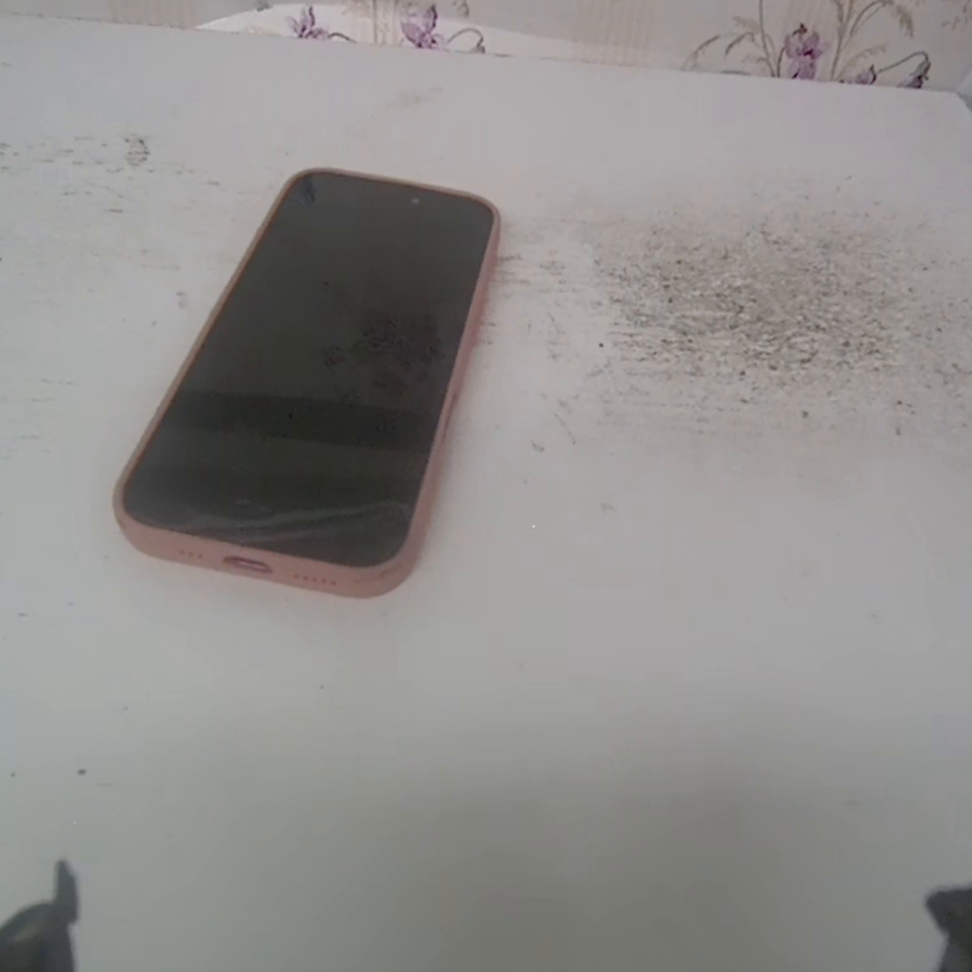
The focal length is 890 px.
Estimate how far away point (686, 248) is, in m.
0.319
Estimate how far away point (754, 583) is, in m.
0.227
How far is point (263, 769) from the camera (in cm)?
18.5
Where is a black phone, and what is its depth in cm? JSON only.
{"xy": [284, 464], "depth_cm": 22.8}
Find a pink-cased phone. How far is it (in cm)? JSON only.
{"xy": [205, 552], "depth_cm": 21.4}
